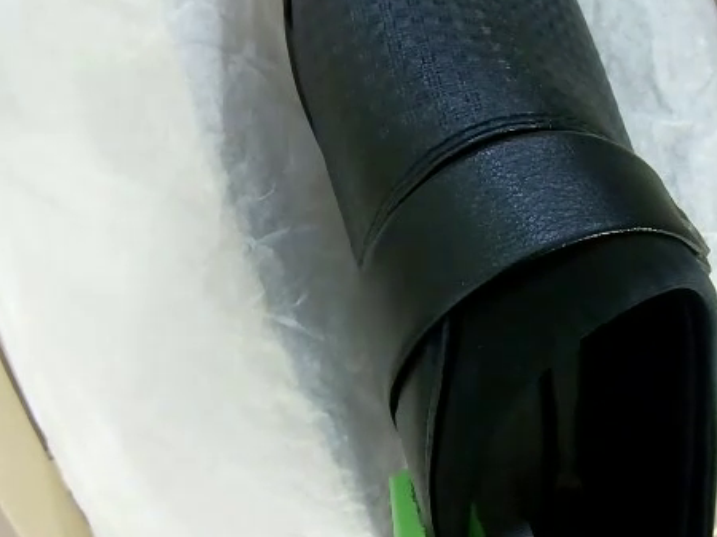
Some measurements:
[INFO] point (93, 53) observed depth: 18 cm.
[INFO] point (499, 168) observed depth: 9 cm.
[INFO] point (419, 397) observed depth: 9 cm.
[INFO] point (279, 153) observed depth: 17 cm.
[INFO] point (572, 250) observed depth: 8 cm.
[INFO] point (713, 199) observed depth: 18 cm.
